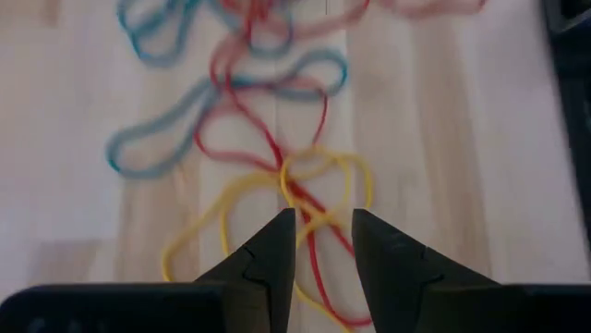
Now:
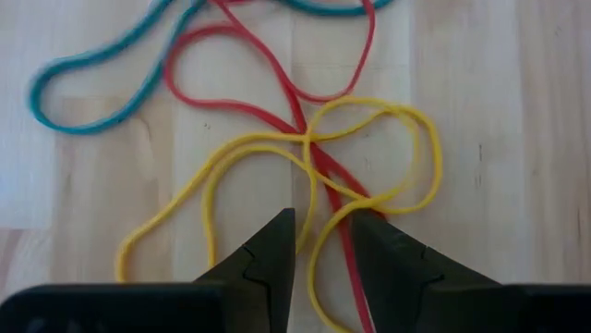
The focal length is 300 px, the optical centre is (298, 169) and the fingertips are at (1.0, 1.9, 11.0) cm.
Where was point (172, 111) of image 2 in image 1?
[199, 161]
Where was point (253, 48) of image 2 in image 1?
[251, 120]
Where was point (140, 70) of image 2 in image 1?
[180, 134]
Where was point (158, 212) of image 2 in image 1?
[189, 230]
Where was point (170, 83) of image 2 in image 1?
[198, 142]
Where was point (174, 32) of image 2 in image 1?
[201, 111]
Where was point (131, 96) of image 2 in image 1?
[173, 149]
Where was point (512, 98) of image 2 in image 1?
[416, 151]
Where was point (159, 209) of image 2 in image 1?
[189, 228]
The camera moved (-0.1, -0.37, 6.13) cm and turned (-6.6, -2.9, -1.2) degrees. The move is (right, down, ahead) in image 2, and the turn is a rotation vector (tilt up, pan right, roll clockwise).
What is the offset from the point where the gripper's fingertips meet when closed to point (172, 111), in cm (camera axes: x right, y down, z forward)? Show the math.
In image 1: (199, 161)
Lens distortion: small
Corrected for the turn = (199, 161) rotated by (6.6, 2.9, 1.2) degrees = (215, 125)
Shift in x = 215 - 172 = 43 px
Pixels from centre = 215 - 298 = -83 px
Depth = (focal length × move right - pixels from centre × move ahead) / shift = (300 × (-0.1) - (-83) × 6.13) / 43 = (-30 - (-508.79)) / 43 = 478.79 / 43 = 11.1 cm
Right of the camera = (x - centre x) × depth / focal length = (172 - 298) × 11.1 / 300 = -4.7 cm
Down from the camera = (y - centre y) × depth / focal length = (111 - 169) × 11.1 / 300 = -2.1 cm
Offset = (right, down, depth) - fingertips = (-4.7, -2.1, 11.1) - (1.0, 1.9, 11.0) = (-5.7, -4.0, 0.1) cm
Between the fingers? no
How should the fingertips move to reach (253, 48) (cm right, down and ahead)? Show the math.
In image 1: (251, 120)
Lens distortion: small
Corrected for the turn = (251, 120) rotated by (6.6, 2.9, 1.2) degrees = (267, 83)
Shift in y = 83 - 48 = 35 px
Pixels from centre = 83 - 169 = -86 px
Depth = (focal length × move down - pixels from centre × move ahead) / shift = (300 × (-0.37) - (-86) × 6.13) / 35 = (-111 - (-527.18)) / 35 = 416.18 / 35 = 11.9 cm
Right of the camera = (x - centre x) × depth / focal length = (253 - 298) × 11.9 / 300 = -1.8 cm
Down from the camera = (y - centre y) × depth / focal length = (48 - 169) × 11.9 / 300 = -4.8 cm
Offset = (right, down, depth) - fingertips = (-1.8, -4.8, 11.9) - (1.0, 1.9, 11.0) = (-2.8, -6.7, 0.9) cm
Between the fingers? no
